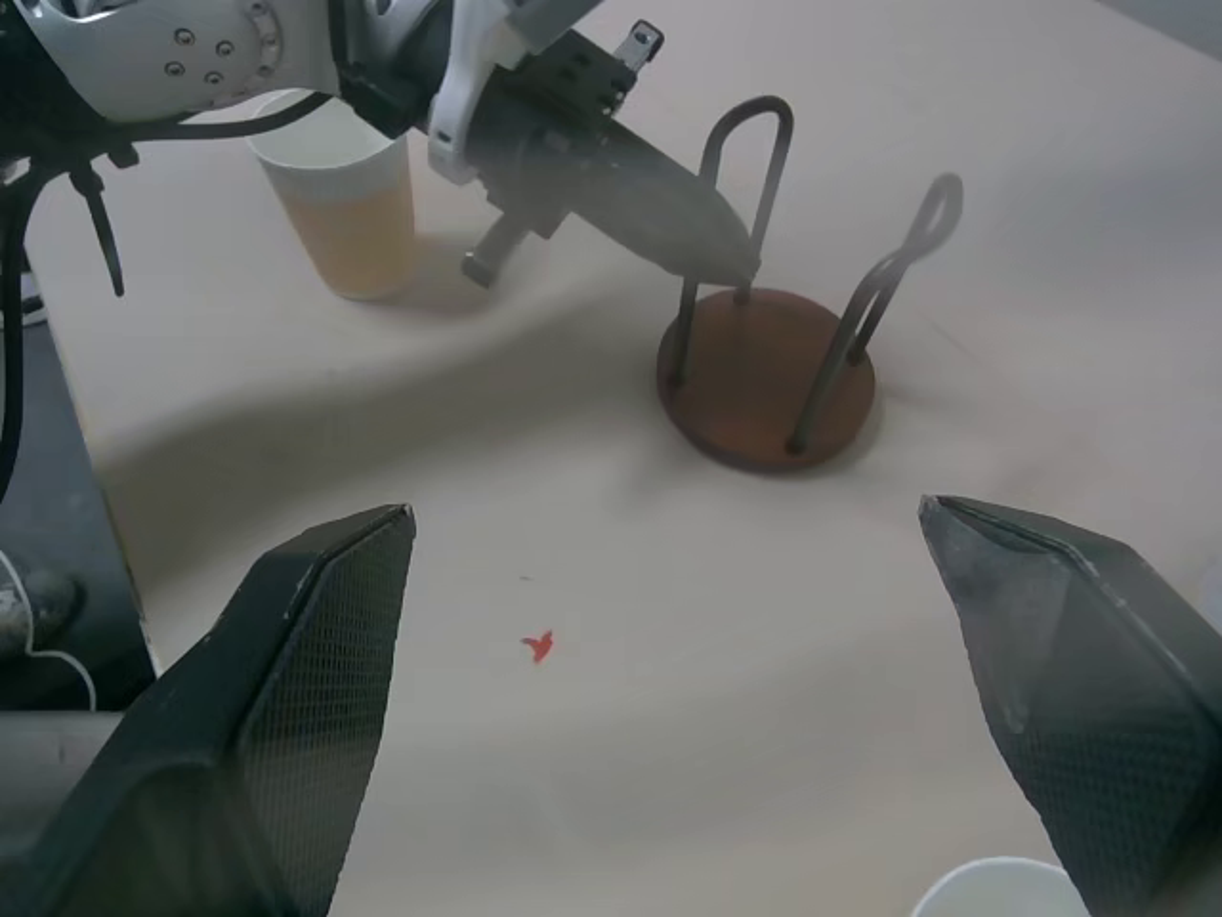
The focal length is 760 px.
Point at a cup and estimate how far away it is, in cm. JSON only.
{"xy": [340, 180], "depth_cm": 34.1}
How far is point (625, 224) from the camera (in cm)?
26.5
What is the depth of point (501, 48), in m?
0.216
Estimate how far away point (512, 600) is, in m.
0.308
